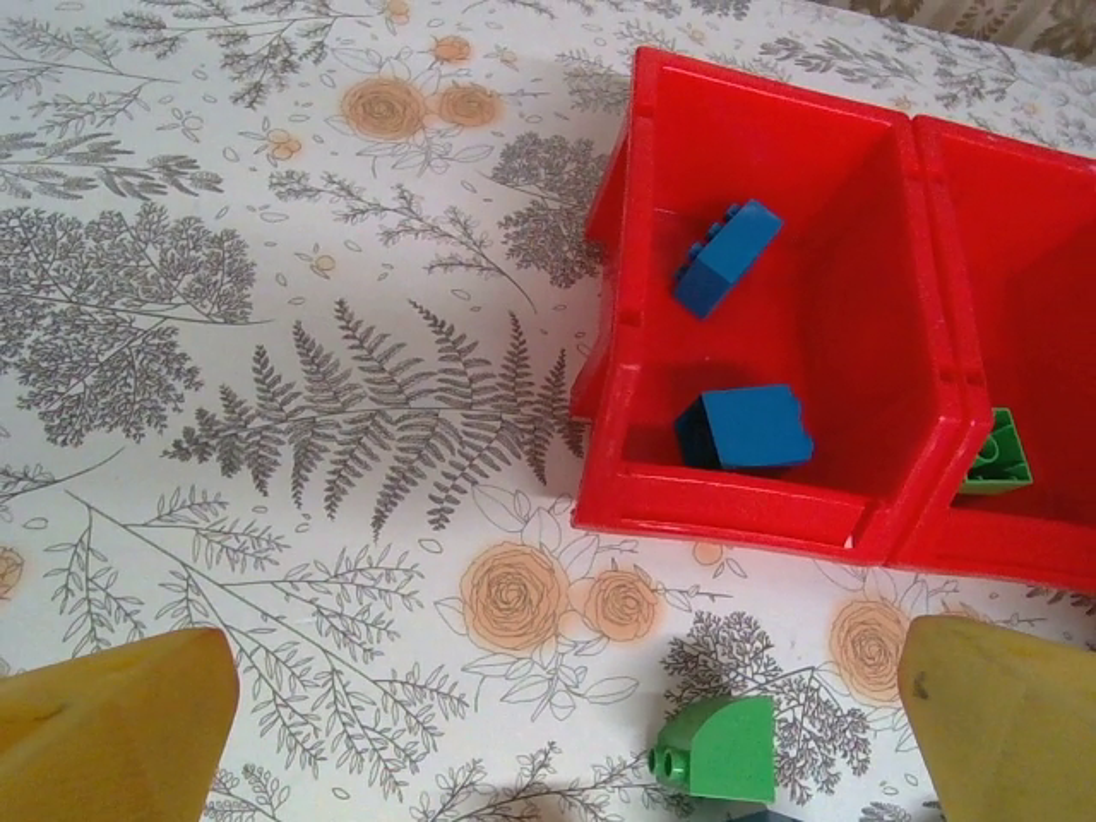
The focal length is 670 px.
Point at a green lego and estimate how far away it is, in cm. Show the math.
Position in the image: (713, 752)
Edge pixels: (651, 750), (774, 750)
Size in the image = 774 - 651 = 123 px
Real size ≈ 4.1 cm
Distance from the camera = focal length · real size / size in the image = 670 · 4.1 / 123 = 22.3 cm
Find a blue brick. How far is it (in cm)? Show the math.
Position in the image: (737, 244)
Edge pixels: (681, 303), (765, 207)
Size in the image = √((765 - 681)² + (303 - 207)²) = 128 px
Real size ≈ 5.6 cm
Distance from the camera = focal length · real size / size in the image = 670 · 5.6 / 128 = 29.3 cm
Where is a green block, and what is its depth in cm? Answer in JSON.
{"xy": [999, 470], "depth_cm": 26.5}
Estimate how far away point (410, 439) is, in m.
0.264
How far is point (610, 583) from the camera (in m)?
0.257
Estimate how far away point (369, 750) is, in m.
0.220
